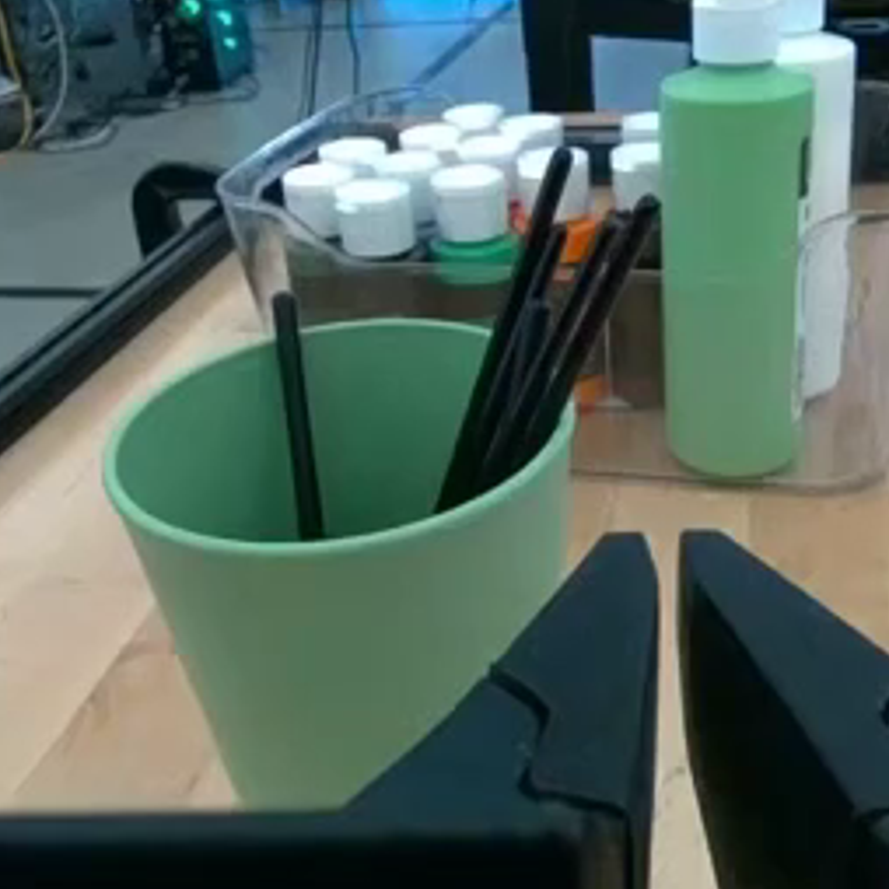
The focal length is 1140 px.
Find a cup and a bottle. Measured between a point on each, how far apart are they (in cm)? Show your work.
Cup: at (341, 635), depth ≈ 18.7 cm
Bottle: at (736, 99), depth ≈ 34.4 cm
Difference across the image ≈ 15.6 cm
Depth difference = 34.4 - 18.7 = 15.7 cm
Distance = √(difference across the image² + depth difference²) = √(15.6² + 15.7²) = 22.1 cm
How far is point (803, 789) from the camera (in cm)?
6.8
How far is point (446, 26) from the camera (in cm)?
493.8
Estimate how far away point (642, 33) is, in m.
1.076
